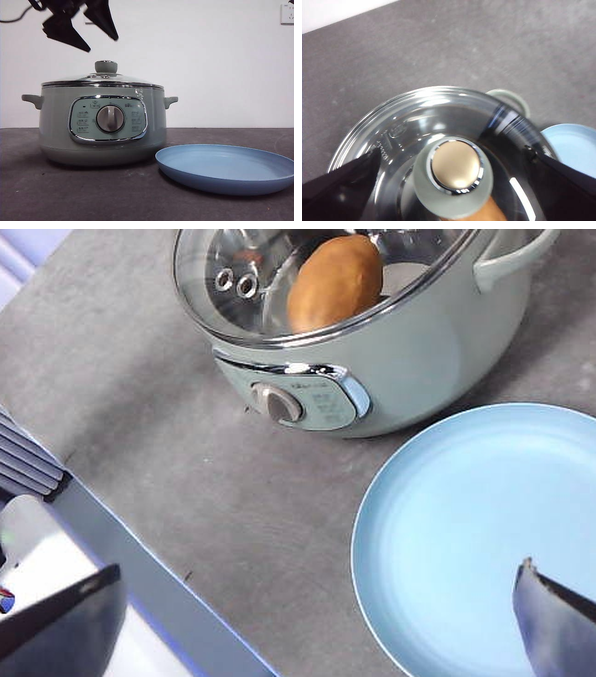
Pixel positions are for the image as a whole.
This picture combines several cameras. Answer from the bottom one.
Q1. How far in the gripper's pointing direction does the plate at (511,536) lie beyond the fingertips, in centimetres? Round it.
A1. 21 cm in the pointing direction.

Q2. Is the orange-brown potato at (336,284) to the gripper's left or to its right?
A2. It's right for the orange-brown potato at (336,284).

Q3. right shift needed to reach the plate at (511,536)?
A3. yep

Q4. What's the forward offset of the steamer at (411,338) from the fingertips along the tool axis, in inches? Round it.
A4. It's 9 in.

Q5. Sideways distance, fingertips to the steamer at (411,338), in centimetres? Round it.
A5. Just about 6 cm to the right.

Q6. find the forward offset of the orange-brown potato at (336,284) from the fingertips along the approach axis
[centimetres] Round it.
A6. About 30 cm.

